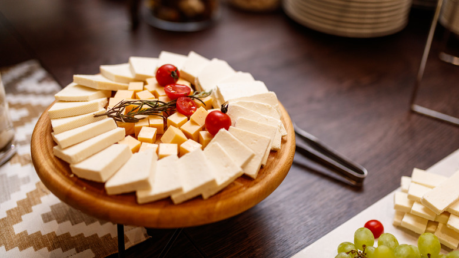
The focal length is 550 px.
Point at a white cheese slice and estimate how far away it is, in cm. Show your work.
Pixel: (89, 146)
Opposite edges: (57, 157), (124, 133)
Size in the image = √((124 − 57)² + (157 − 133)²) = 71 px
Physical size ≈ 7.8 cm
Distance from the camera = focal length × physical size ÷ size in the image = 550 × 7.8 ÷ 71 = 60.4 cm
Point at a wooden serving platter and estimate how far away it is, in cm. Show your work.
Pixel: (158, 209)
Opposite edges: (40, 178), (273, 190)
Size in the image = √((273 − 40)² + (190 − 178)²) = 233 px
Physical size ≈ 24.8 cm
Distance from the camera = focal length × physical size ÷ size in the image = 550 × 24.8 ÷ 233 = 58.5 cm
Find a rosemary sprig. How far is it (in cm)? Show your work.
Pixel: (147, 109)
Opposite edges: (94, 116), (209, 94)
Size in the image = √((209 − 94)² + (116 − 94)²) = 117 px
Physical size ≈ 14.1 cm
Distance from the camera = focal length × physical size ÷ size in the image = 550 × 14.1 ÷ 117 = 66.3 cm
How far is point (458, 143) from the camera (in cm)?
90.6
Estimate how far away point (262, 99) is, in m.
0.696
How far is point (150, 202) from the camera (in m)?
0.575
